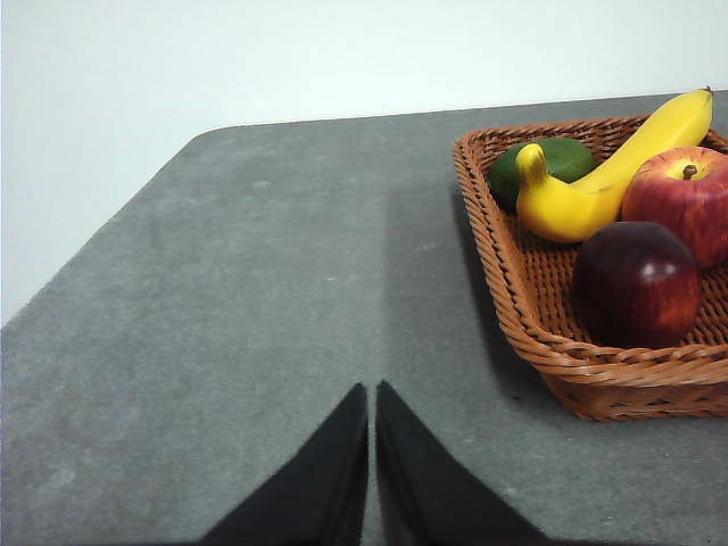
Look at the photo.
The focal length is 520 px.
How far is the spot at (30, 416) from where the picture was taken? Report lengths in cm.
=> 28.8 centimetres
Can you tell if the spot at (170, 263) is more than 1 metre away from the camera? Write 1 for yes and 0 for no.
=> 0
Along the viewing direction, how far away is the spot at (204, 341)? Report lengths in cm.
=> 33.1 centimetres
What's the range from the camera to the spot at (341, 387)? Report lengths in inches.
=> 11.3 inches
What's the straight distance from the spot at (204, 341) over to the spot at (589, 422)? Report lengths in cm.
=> 22.9 centimetres
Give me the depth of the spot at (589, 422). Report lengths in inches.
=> 10.0 inches
